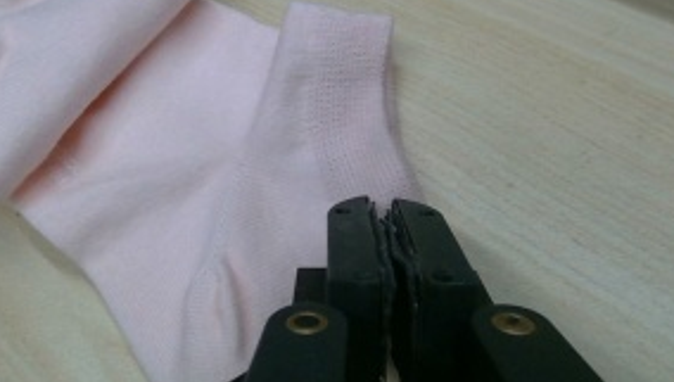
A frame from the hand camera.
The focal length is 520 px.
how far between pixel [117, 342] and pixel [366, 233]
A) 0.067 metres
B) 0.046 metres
A) 0.067 metres
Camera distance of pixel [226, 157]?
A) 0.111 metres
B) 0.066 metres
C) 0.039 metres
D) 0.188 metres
A) 0.111 metres
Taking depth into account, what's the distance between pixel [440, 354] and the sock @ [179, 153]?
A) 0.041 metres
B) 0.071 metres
B) 0.071 metres
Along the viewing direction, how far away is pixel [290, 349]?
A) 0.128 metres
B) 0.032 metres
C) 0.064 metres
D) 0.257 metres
C) 0.064 metres
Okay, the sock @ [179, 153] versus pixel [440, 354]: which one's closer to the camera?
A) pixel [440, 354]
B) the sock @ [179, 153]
A) pixel [440, 354]
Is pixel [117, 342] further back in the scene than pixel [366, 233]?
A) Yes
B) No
A) Yes
